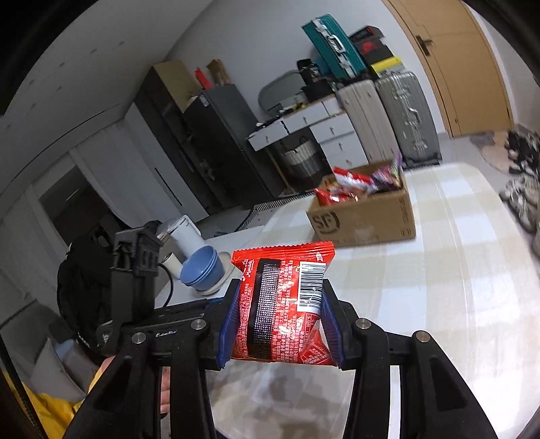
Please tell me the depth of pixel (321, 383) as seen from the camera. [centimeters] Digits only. 23.3
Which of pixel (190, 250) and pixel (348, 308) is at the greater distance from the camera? pixel (190, 250)
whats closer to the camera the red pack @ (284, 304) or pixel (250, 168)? red pack @ (284, 304)
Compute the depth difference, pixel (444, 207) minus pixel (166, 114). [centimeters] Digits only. -180.0
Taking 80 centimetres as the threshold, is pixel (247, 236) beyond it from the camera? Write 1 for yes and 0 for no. 1
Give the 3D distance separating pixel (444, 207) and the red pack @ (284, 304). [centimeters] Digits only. 43.1
